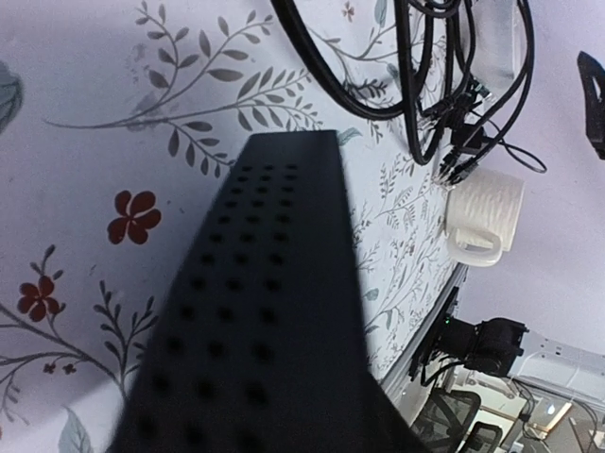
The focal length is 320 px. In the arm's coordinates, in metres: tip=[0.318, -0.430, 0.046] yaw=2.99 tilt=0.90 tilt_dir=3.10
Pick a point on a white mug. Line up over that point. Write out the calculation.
White mug: pixel (484, 203)
Spot straight below the gripper: (218, 332)
Error right in the image ~ 0.309 m
Error up in the image ~ -0.011 m (measured parallel to the ground, though from here the point appears above the landing spot)
Image right, in the arm's axes = (cos(yaw), sin(yaw)) = (cos(2.99), sin(2.99)) = (-0.989, 0.151)
Image up, in the arm's axes = (-sin(yaw), cos(yaw)) = (-0.151, -0.989)
Move = error right * image right + error up * image up = 0.309 * (-0.989, 0.151) + (-0.011) * (-0.151, -0.989) = (-0.304, 0.058) m
New position = tip + move = (0.318, -0.430) + (-0.304, 0.058) = (0.014, -0.372) m
Distance to move = sqrt((-0.304)**2 + 0.058**2) = 0.309 m
Lined up already (within 0.02 m)? 0.309 >= 0.02, so no
